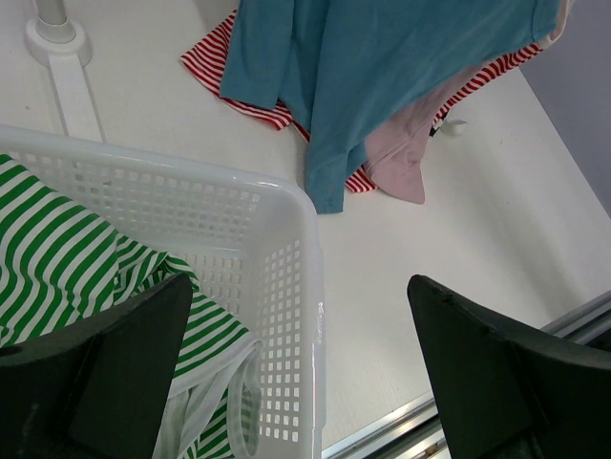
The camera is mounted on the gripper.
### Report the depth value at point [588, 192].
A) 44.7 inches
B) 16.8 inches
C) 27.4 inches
C) 27.4 inches

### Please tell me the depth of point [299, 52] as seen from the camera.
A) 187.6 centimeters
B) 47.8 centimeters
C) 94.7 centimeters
B) 47.8 centimeters

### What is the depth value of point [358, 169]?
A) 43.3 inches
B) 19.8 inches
B) 19.8 inches

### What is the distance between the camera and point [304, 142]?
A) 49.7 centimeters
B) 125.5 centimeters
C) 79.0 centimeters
A) 49.7 centimeters

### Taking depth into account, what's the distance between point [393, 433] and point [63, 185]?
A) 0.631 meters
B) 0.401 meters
B) 0.401 meters

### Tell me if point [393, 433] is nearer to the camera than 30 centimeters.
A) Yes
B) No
B) No

